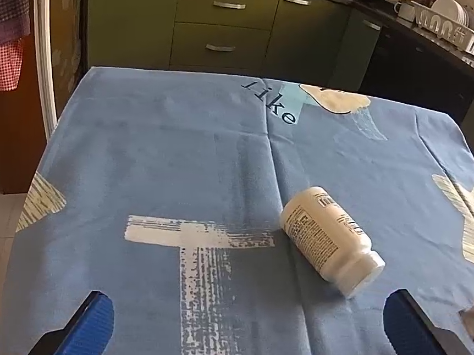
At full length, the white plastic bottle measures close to 8.6 centimetres.
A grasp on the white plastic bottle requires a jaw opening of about 4.4 centimetres.
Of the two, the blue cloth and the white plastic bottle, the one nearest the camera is the white plastic bottle.
